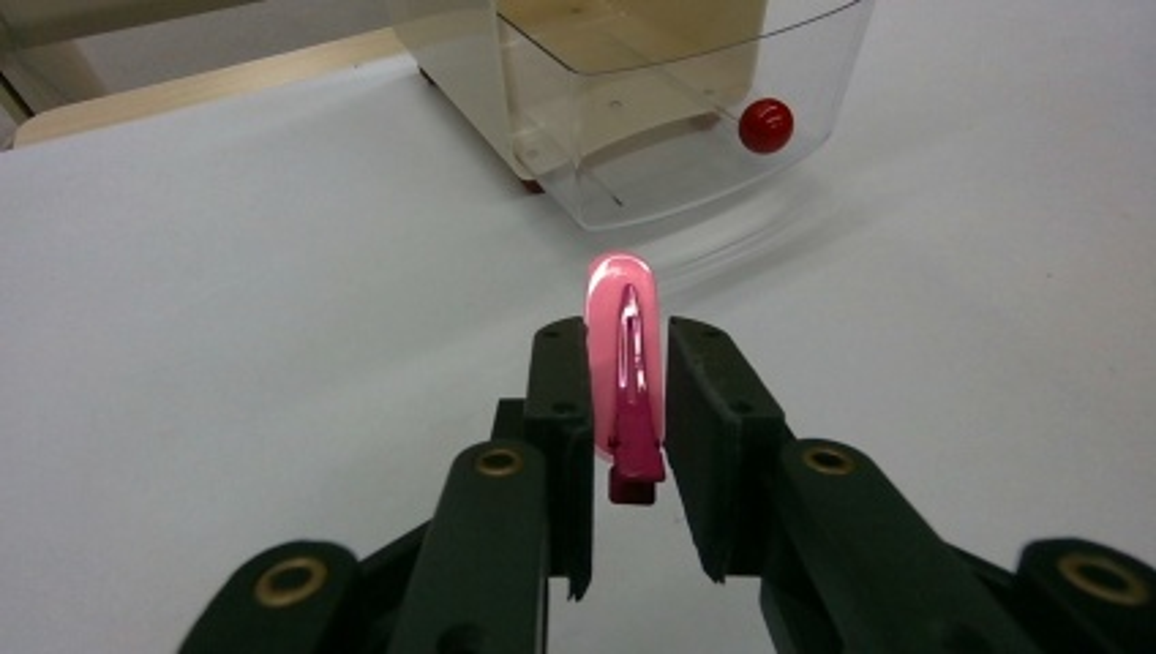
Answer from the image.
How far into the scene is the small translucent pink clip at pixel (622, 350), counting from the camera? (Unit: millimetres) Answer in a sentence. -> Seen from the camera, the small translucent pink clip at pixel (622, 350) lies at a depth of 109 mm.
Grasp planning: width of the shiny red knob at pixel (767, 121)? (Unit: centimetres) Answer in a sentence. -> The shiny red knob at pixel (767, 121) is approximately 1.6 cm in width.
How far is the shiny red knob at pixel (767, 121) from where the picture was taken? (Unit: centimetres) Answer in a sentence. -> Measured from the camera, the shiny red knob at pixel (767, 121) is 18.9 cm away.
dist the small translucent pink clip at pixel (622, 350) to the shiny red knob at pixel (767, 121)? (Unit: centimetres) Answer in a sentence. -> Measured point to point, the small translucent pink clip at pixel (622, 350) and the shiny red knob at pixel (767, 121) are 11.9 cm apart.
